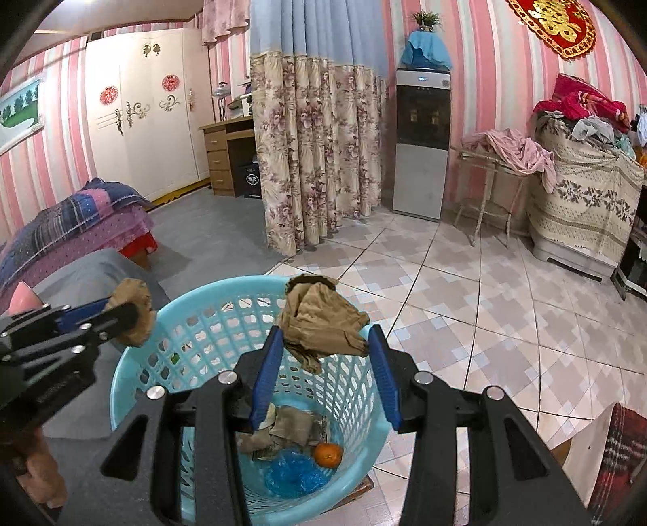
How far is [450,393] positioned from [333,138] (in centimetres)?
120.8

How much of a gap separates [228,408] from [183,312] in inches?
8.85

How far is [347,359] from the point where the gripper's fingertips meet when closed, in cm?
13.2

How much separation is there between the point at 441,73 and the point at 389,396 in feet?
5.51

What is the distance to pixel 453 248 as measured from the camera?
1272mm

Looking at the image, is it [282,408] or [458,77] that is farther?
[458,77]

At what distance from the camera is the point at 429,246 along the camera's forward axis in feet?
4.25

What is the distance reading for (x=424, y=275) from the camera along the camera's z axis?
1072 mm

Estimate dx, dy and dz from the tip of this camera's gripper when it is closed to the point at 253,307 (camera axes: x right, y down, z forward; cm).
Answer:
(-8.4, 1.2, 15.4)

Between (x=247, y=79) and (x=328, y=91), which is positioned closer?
(x=328, y=91)

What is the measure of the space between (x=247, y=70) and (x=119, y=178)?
5.676ft

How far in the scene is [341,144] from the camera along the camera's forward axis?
3.887 feet

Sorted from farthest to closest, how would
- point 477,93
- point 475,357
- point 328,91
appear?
point 477,93 → point 328,91 → point 475,357

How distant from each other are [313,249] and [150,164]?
2162 mm

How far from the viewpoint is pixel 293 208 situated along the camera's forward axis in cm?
106.3

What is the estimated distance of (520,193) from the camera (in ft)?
4.24

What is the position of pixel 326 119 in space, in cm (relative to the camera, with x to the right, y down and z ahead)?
(1.0, -67.0, 100.5)

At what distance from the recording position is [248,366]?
0.272ft

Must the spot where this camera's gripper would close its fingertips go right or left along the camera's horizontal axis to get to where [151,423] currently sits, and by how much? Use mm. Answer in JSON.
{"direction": "left", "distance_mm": 50}

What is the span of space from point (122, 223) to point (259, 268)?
2.583 ft

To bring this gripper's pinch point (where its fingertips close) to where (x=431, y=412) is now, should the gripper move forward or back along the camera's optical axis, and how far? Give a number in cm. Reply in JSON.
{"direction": "back", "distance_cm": 7.2}

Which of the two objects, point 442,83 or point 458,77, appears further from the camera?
point 458,77

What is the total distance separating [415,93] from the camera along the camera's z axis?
1.20 meters

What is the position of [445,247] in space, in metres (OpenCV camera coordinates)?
(0.676, -0.102, 1.276)

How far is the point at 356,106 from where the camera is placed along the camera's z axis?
1.12m

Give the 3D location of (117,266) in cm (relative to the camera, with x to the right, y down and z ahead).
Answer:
(-38.3, 0.1, 34.4)

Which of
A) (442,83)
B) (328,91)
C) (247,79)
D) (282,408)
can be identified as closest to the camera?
(282,408)
